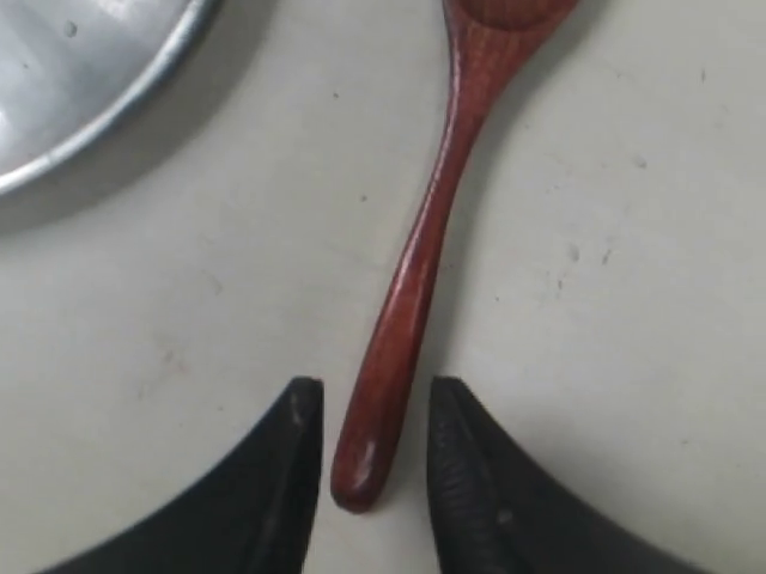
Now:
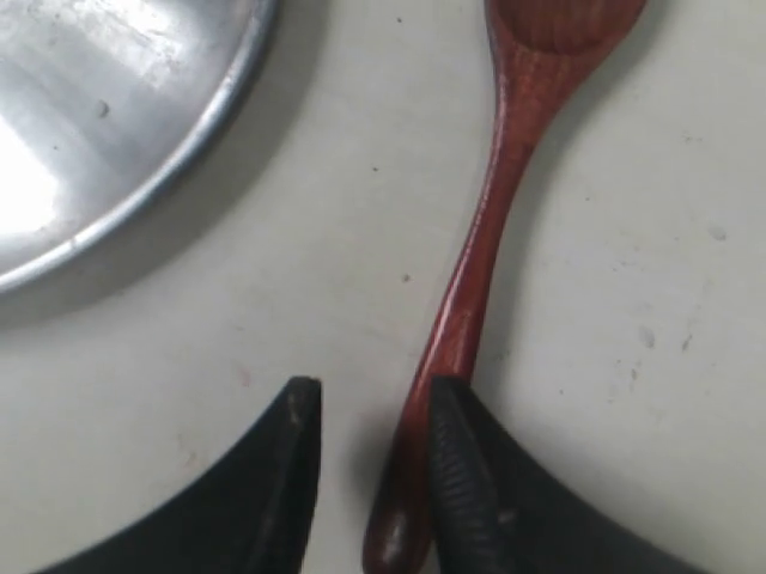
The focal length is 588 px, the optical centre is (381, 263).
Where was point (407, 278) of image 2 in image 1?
[366, 198]
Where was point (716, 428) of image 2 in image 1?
[624, 330]
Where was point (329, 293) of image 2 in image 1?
[299, 212]
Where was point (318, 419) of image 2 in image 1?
on the gripper
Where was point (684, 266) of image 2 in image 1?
[605, 194]
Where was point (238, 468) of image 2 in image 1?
on the gripper
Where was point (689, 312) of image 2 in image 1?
[608, 233]
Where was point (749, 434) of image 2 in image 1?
[651, 335]
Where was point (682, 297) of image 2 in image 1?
[603, 220]
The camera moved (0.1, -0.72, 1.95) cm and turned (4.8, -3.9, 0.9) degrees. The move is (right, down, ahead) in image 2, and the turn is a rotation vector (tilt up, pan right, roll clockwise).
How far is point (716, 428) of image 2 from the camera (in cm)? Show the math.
Match in image 1: (624, 330)
Lens distortion: small
With the camera's turn undone = (624, 330) rotated by (-4.8, 3.9, -0.9) degrees = (677, 379)
Shift in y = 379 - 428 = -49 px
Pixels from centre = 379 - 263 = 116 px
Depth = (focal length × move down - pixels from centre × move ahead) / shift = (588 × (-0.72) - 116 × 1.95) / (-49) = (-423.36 - 226.2) / (-49) = -649.56 / (-49) = 13.3 cm
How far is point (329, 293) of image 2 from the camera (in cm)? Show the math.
Match in image 1: (299, 212)
Lens distortion: small
With the camera's turn undone = (299, 212) rotated by (-4.8, 3.9, -0.9) degrees = (339, 263)
Shift in y = 263 - 293 = -30 px
Pixels from centre = 263 - 263 = 0 px
Depth = (focal length × move down - pixels from centre × move ahead) / shift = (588 × (-0.72) - 0 × 1.95) / (-30) = (-423.36 - 0) / (-30) = -423.36 / (-30) = 14.1 cm
